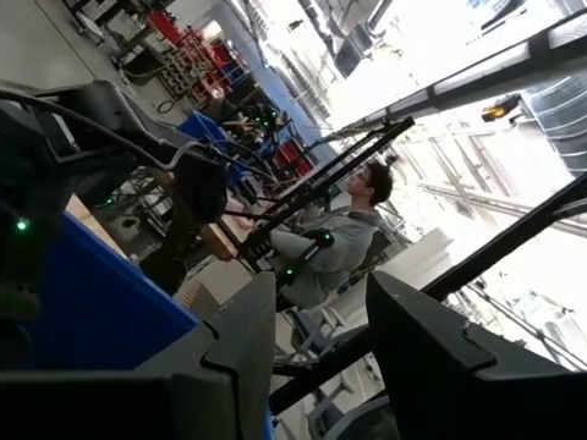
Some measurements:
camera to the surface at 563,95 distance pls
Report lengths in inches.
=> 84.0
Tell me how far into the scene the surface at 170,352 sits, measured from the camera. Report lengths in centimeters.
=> 6.2
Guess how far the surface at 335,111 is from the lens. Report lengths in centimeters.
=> 534.0
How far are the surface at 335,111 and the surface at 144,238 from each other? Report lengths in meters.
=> 3.369
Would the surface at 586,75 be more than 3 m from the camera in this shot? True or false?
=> false
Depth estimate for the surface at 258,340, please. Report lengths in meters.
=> 0.073
